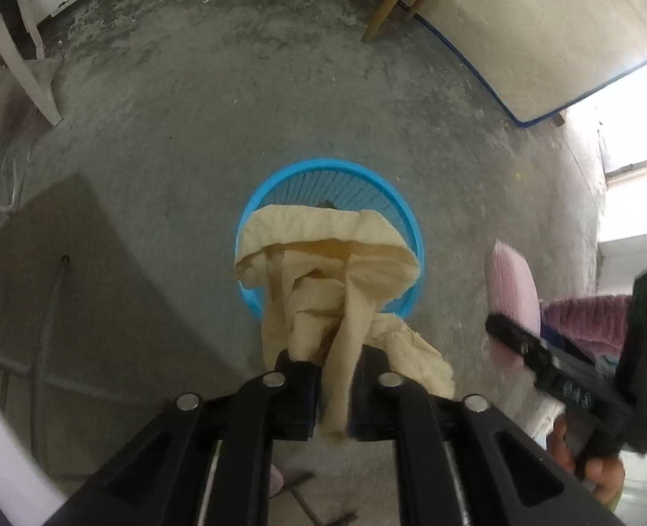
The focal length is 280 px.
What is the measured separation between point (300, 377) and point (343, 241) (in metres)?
0.048

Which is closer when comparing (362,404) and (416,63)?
(362,404)

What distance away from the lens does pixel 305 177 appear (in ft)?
1.154

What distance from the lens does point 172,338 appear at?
0.459m

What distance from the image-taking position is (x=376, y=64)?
2.206 feet

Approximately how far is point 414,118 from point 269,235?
0.757m

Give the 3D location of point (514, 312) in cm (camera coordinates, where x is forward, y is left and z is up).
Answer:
(15.8, -13.1, -3.5)

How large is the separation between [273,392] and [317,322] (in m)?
0.032

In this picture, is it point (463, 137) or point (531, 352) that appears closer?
point (531, 352)

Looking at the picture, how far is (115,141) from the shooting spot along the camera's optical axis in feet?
1.466

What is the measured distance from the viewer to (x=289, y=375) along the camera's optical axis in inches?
3.19

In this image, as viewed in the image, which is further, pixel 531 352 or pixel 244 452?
pixel 531 352

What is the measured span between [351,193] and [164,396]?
508 millimetres

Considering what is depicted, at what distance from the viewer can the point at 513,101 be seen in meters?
0.798

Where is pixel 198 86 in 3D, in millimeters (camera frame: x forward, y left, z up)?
(514, 300, 413)

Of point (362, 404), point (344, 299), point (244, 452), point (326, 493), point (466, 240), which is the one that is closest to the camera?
point (244, 452)

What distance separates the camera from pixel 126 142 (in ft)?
1.493

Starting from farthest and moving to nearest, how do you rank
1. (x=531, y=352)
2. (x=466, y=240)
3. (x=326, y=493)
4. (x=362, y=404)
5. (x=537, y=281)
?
(x=537, y=281), (x=466, y=240), (x=326, y=493), (x=531, y=352), (x=362, y=404)

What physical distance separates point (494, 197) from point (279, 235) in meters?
0.879

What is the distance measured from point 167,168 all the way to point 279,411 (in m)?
0.566

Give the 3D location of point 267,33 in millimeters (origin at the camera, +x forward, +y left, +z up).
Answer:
(581, 167, 647)

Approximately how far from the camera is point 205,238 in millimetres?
496

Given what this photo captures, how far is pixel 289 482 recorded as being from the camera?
48.0cm
